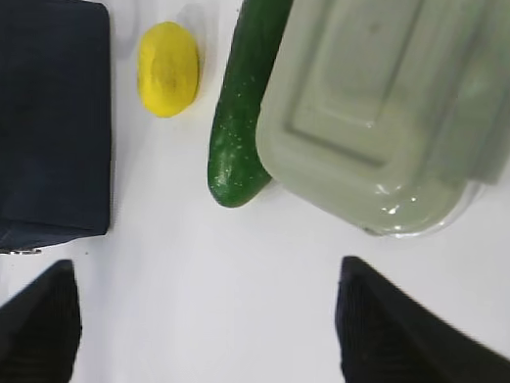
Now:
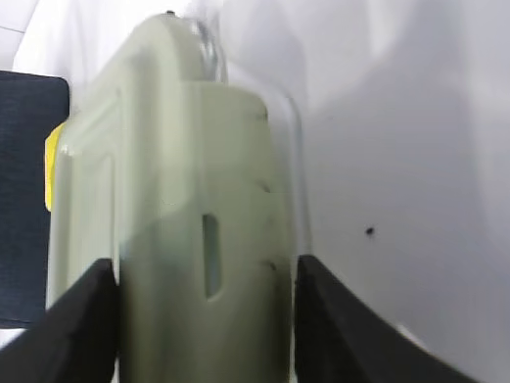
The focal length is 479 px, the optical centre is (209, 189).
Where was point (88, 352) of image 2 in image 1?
on the gripper
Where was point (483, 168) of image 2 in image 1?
out of view
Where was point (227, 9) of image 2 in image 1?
out of view
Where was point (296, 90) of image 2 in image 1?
out of view
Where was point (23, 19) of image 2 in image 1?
out of view
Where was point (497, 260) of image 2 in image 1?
out of view
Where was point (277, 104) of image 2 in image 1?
out of view
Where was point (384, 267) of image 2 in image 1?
out of view
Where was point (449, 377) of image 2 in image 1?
on the gripper
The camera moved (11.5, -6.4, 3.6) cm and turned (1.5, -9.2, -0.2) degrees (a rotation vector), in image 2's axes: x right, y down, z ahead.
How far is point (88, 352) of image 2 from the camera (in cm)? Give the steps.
In image 1: it moves with the camera, so can't triangulate
Depth ≈ 9.0 cm
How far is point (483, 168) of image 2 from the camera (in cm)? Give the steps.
In image 1: out of view, so can't triangulate
Depth ≈ 10.2 cm
